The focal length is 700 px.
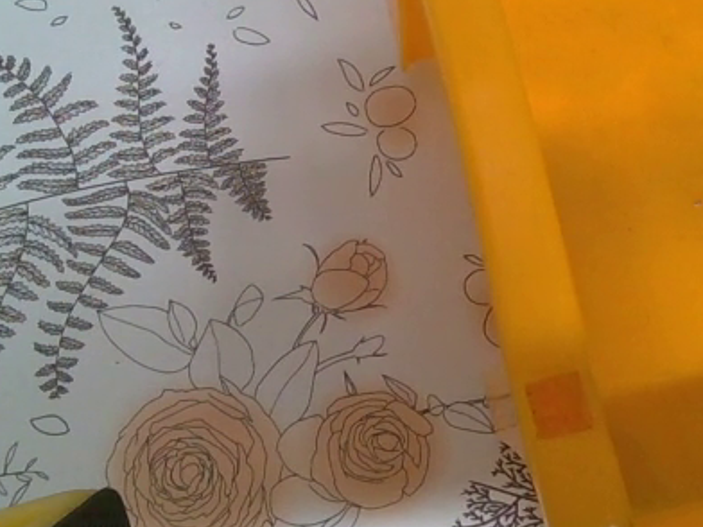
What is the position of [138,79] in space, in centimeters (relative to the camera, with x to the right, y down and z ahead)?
(-5.4, -4.7, 18.5)

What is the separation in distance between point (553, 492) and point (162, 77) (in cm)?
14.7

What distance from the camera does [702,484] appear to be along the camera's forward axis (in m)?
0.146

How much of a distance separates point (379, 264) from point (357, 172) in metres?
0.024

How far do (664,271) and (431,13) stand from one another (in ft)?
0.308

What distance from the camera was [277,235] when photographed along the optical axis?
6.79 inches

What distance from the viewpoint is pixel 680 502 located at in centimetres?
14.5

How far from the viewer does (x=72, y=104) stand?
18.6 cm

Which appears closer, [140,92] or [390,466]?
[390,466]

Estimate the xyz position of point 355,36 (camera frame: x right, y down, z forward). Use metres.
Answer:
(0.001, -0.058, 0.180)

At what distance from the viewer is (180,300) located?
172 millimetres

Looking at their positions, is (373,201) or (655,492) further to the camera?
(373,201)

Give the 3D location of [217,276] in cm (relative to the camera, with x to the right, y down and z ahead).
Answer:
(-3.2, 0.3, 17.2)

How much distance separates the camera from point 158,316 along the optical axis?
17.2 centimetres

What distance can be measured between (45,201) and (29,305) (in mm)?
26

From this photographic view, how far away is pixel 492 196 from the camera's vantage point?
88mm

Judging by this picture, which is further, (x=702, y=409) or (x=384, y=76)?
(x=384, y=76)

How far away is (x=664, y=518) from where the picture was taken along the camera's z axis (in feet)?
0.471

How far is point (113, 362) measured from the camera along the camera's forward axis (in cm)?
17.1

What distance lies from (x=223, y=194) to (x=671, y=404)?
117 mm

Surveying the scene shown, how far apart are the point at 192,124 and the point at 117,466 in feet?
0.277

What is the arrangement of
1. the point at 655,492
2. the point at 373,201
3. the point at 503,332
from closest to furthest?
the point at 503,332, the point at 655,492, the point at 373,201

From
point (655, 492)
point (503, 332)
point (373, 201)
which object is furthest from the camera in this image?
point (373, 201)
